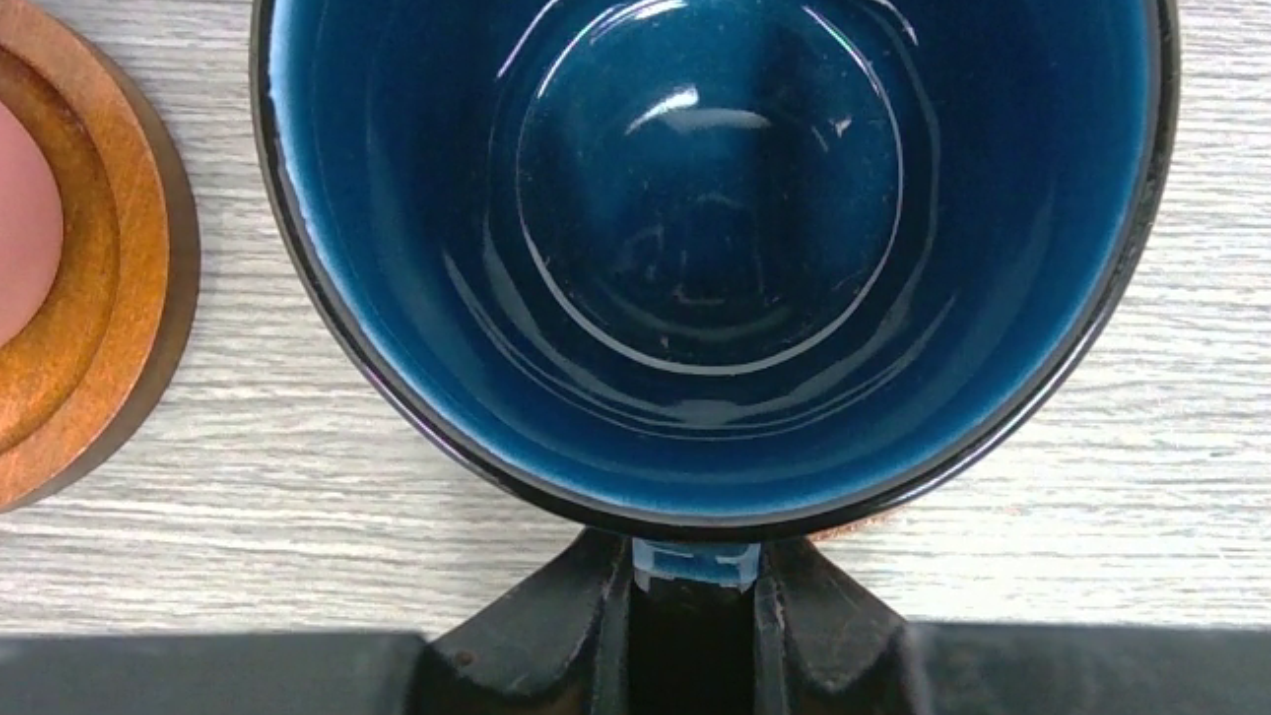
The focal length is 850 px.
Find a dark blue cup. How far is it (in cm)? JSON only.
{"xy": [714, 180], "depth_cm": 14.6}
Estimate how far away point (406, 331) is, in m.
0.089
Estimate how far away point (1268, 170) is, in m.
0.185
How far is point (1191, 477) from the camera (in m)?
0.186
